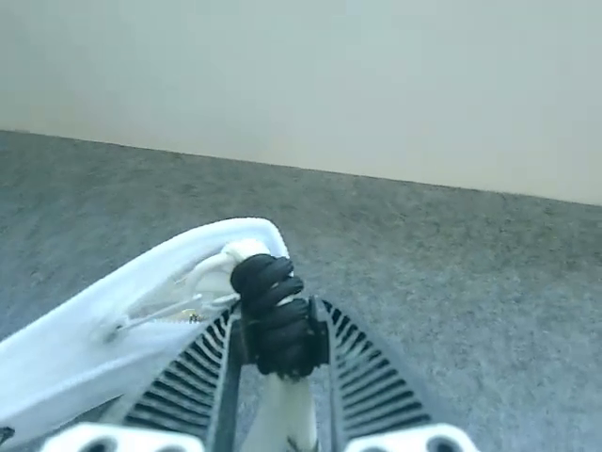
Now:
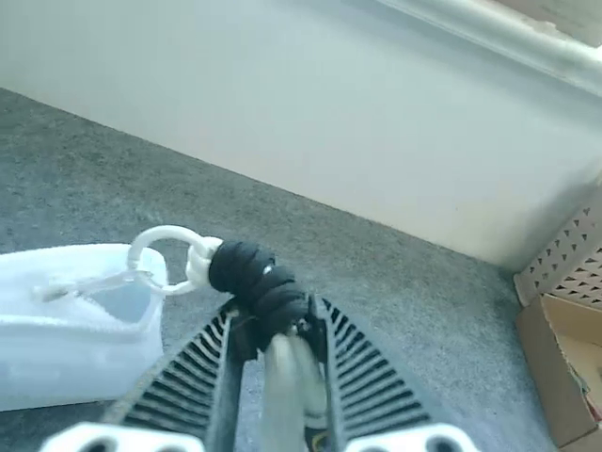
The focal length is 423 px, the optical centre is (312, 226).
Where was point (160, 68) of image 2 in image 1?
[230, 79]
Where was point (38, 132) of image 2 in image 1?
[131, 176]
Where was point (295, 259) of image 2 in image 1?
[420, 260]
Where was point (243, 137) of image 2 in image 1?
[331, 130]
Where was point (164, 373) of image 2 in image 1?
on the gripper
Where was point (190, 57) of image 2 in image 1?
[257, 58]
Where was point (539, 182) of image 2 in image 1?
out of view
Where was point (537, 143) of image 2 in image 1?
out of view
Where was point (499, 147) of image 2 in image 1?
out of view
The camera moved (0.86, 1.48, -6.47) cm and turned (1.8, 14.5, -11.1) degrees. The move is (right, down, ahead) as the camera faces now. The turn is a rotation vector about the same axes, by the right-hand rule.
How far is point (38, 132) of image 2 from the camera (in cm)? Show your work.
Match in image 1: (131, 176)
Lens distortion: small
Corrected for the turn = (131, 176) rotated by (-1.8, -14.5, 11.1) degrees = (2, 132)
Shift in x = 2 − 38 = -36 px
Pixels from centre = 2 − 312 = -310 px
Depth = (focal length × move right − pixels from centre × move ahead) ÷ shift = (423 × 0.86 − (-310) × (-6.47)) ÷ (-36) = (363.78 − 2005.7) ÷ (-36) = -1641.92 ÷ (-36) = 45.6 cm
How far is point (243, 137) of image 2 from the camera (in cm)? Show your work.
Match in image 1: (331, 130)
Lens distortion: small
Corrected for the turn = (331, 130) rotated by (-1.8, -14.5, 11.1) degrees = (241, 138)
Shift in x = 241 − 243 = -2 px, too small to triangulate
Depth ≈ 48.9 cm
